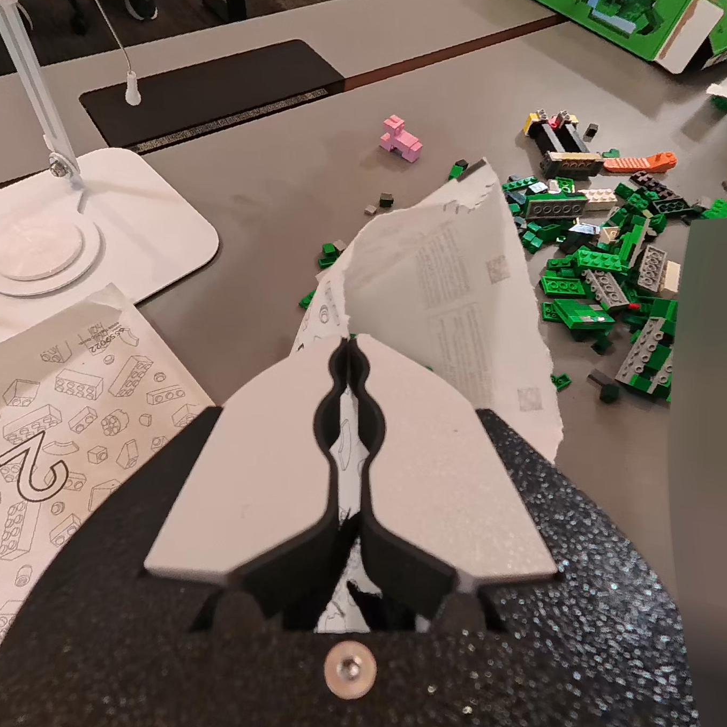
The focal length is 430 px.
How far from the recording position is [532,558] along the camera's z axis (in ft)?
0.219

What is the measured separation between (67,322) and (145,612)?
26.8 cm

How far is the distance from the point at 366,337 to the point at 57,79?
515mm

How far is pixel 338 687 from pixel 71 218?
390 millimetres

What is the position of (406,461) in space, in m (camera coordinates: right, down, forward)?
(0.008, 0.019, 0.083)

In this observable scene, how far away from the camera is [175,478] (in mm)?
76

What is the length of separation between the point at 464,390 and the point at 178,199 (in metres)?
0.312

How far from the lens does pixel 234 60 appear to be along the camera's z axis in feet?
1.549

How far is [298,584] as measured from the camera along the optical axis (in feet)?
0.233

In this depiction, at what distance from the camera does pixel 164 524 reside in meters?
0.068

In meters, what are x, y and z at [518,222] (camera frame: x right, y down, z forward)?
(0.132, -0.120, 0.378)

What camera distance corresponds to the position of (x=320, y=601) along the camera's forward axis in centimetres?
22.5

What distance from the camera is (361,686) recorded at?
0.050m

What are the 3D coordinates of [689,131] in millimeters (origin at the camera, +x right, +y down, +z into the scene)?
(351, -250, 486)

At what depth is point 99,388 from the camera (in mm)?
266

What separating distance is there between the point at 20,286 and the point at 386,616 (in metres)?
0.322

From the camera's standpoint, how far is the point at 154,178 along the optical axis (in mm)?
365

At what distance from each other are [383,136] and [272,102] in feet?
0.418
